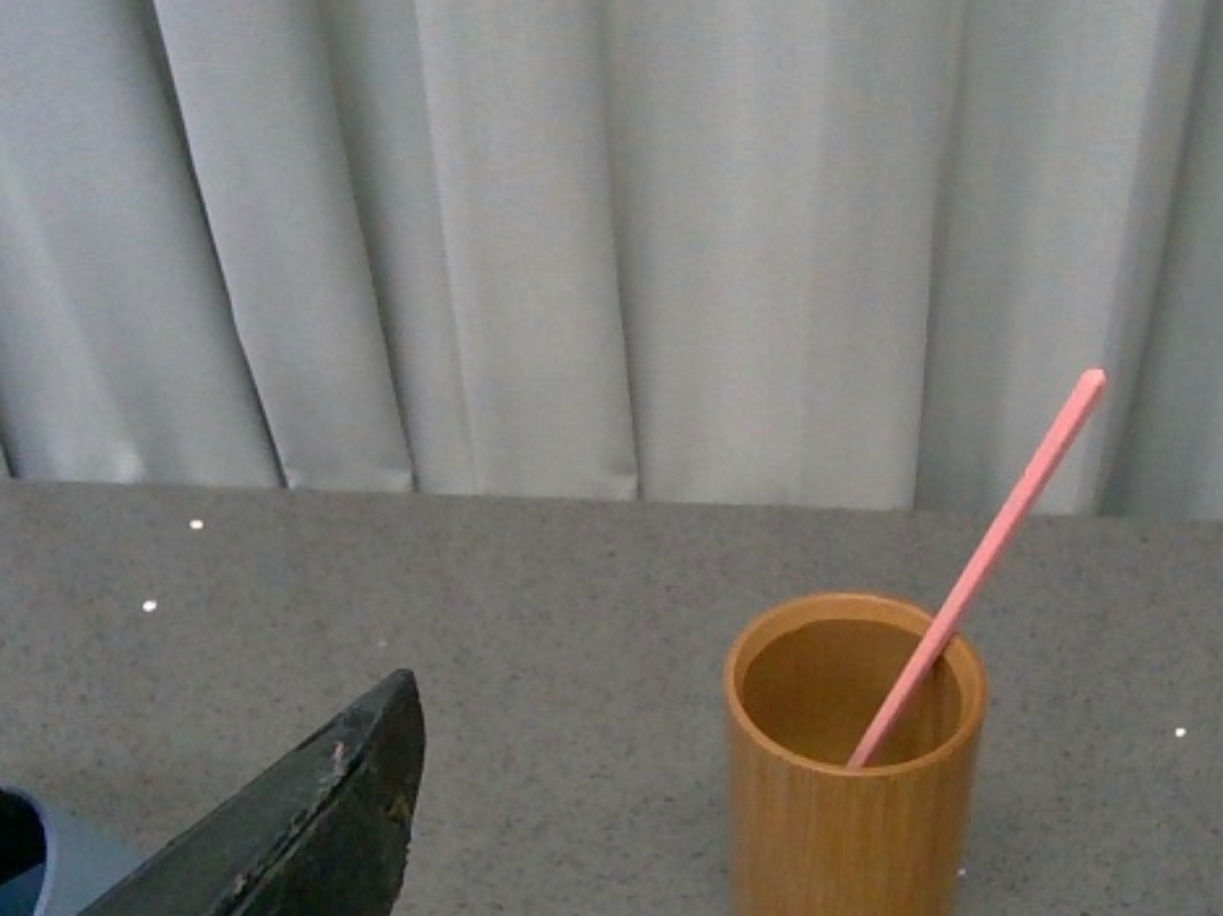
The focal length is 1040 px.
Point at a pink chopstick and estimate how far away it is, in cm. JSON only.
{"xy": [1091, 386], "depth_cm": 30.9}
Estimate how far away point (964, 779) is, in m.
0.311
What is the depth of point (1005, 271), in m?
0.584
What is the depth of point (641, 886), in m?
0.405
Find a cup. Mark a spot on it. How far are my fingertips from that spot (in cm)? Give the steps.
Where the fingertips would meet: pixel (823, 697), depth ≈ 10.0 cm
Cup: pixel (841, 854), depth ≈ 30.6 cm
Forward = object depth − fingertip depth = 30.6 − 10.0 = 20.6 cm
Right of the fingertips ≈ 2.2 cm
Down from the fingertips ≈ 9.3 cm
Distance = √(forward² + right² + down²) = √(20.6² + 2.2² + 9.3²) = 22.7 cm
